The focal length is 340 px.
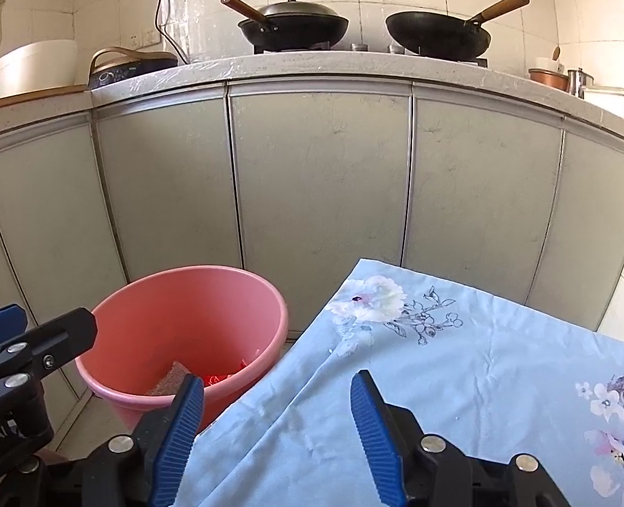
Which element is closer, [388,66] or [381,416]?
[381,416]

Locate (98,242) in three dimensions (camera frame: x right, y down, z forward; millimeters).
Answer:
(-562, -44, 764)

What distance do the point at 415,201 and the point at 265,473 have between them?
0.667 meters

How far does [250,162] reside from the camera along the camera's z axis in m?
0.733

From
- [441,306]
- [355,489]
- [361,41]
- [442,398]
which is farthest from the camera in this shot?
[361,41]

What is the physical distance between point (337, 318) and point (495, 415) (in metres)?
0.174

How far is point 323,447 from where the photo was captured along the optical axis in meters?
0.201

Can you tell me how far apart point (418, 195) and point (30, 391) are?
2.488 ft

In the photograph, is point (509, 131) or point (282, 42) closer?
point (509, 131)

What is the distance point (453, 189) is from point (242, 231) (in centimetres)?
50.8

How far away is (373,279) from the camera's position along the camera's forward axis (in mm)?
379

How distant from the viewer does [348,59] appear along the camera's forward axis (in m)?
0.602

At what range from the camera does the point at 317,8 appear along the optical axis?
76.6cm

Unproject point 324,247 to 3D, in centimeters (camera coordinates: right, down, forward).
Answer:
(3.1, -1.4, 80.9)

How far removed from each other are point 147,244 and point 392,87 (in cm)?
73.1

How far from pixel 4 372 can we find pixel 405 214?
2.502 feet

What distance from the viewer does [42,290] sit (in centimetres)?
56.0

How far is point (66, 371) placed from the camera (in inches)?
24.43

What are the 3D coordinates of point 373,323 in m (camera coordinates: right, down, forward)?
(0.059, 0.065, 0.311)

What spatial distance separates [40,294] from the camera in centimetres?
55.4

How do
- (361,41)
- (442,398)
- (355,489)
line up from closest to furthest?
(355,489), (442,398), (361,41)

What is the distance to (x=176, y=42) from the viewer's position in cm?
108.2

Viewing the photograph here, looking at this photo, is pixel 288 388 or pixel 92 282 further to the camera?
pixel 92 282
